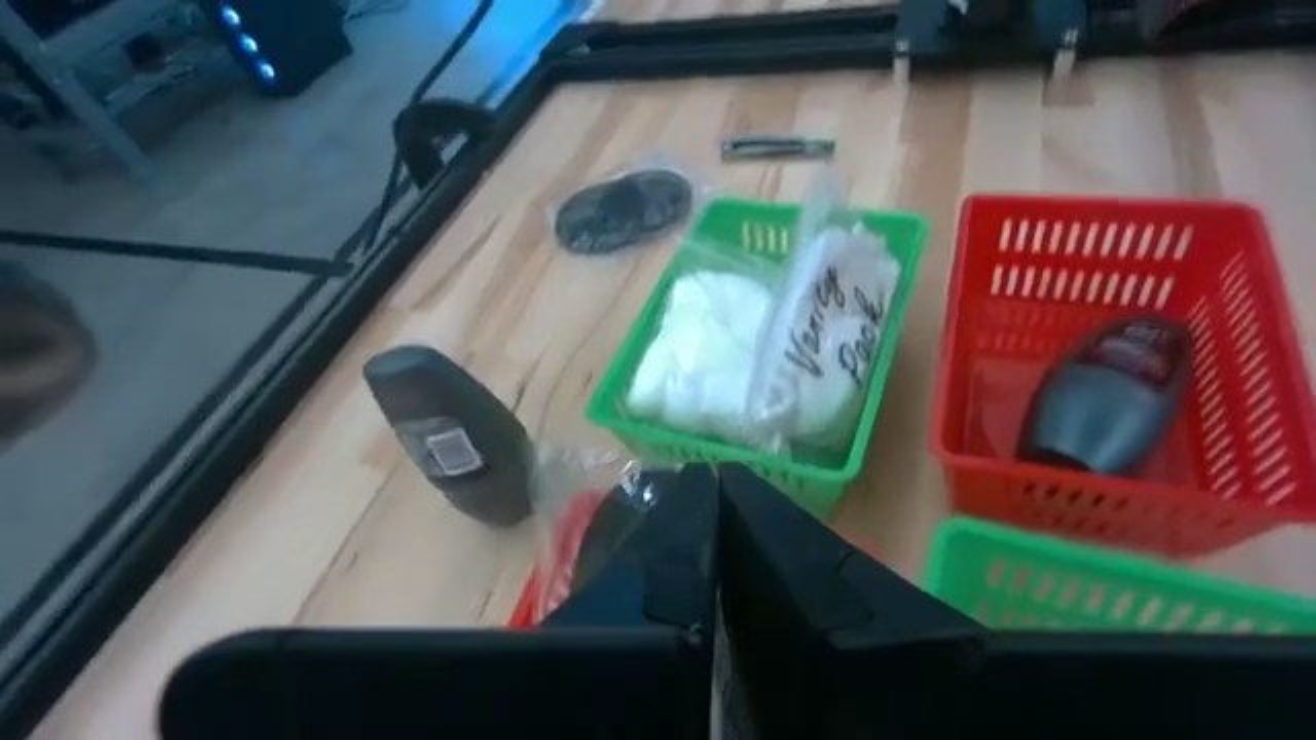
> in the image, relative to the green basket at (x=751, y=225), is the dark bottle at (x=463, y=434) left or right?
left
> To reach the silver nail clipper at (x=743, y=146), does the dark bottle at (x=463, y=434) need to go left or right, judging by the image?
right
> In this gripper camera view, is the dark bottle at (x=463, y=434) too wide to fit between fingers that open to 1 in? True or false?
True
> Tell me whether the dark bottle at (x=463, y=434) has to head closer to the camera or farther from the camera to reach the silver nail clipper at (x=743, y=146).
farther
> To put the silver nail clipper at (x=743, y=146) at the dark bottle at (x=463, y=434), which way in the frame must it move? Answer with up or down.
down
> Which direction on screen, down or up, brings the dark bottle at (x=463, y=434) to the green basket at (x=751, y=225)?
up
